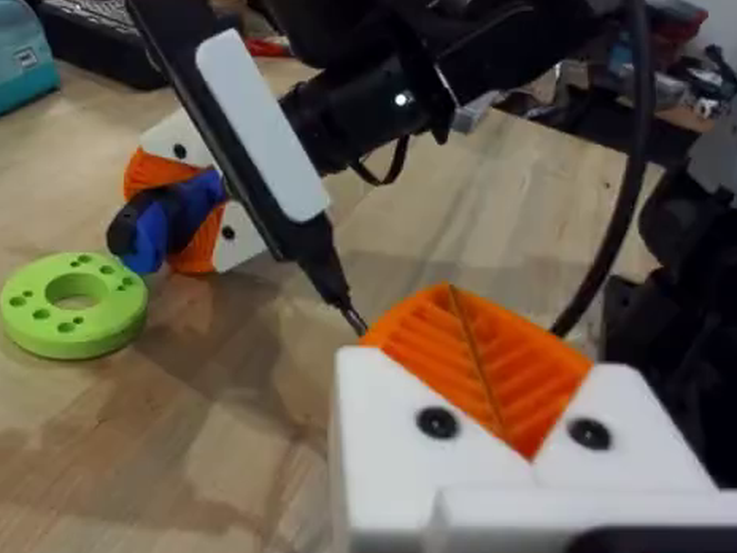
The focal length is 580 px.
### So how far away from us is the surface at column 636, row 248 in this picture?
About 25.7in.

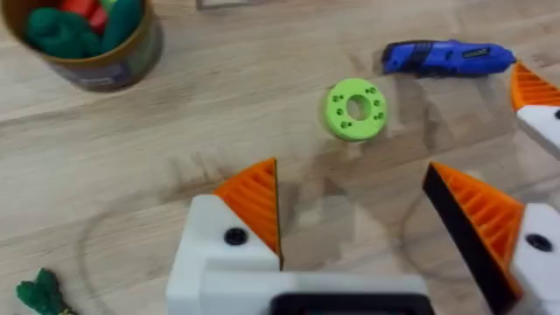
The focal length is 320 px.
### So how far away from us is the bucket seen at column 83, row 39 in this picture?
About 13.2in.

